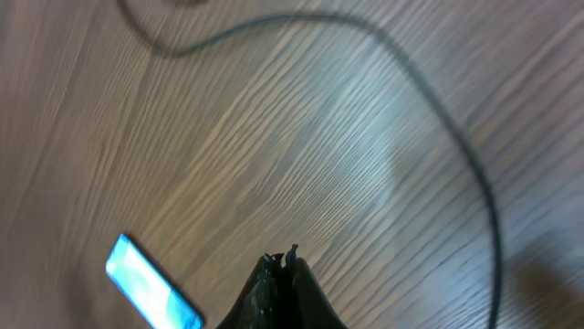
- the surface at (x=65, y=115) camera range (millimeters): 403
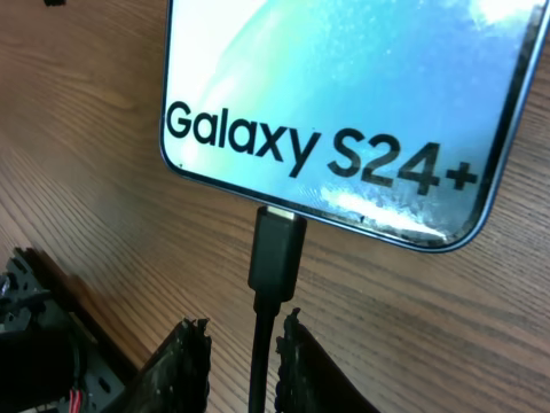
- the surface at (x=164, y=293) camera range (millimeters): 321
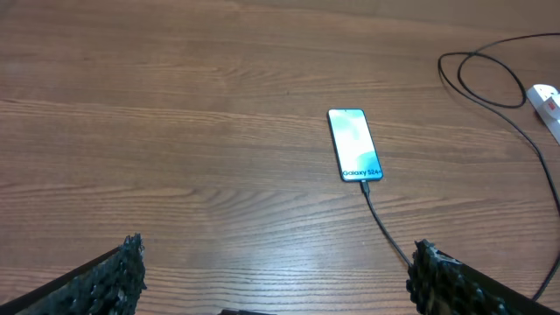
- the surface at (x=342, y=267) camera range (millimeters): 421
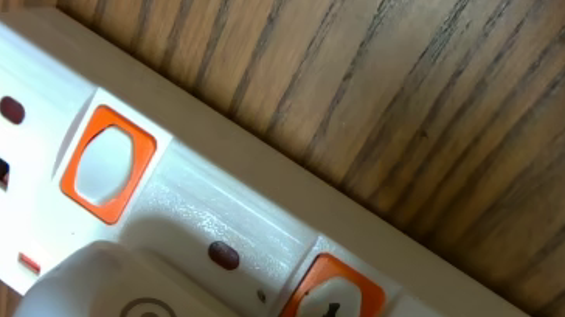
- the surface at (x=500, y=148) camera range (millimeters): 93
